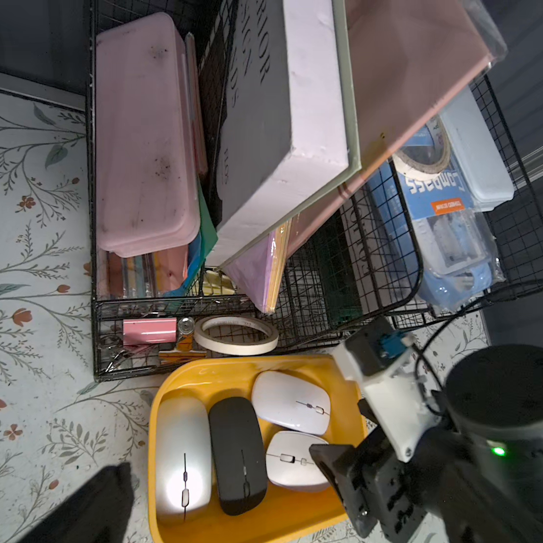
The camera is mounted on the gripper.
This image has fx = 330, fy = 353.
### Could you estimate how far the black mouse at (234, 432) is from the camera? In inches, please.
approximately 13.9 inches

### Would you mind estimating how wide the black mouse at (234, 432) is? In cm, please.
approximately 5.6 centimetres

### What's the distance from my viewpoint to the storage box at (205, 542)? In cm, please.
approximately 30.2 centimetres

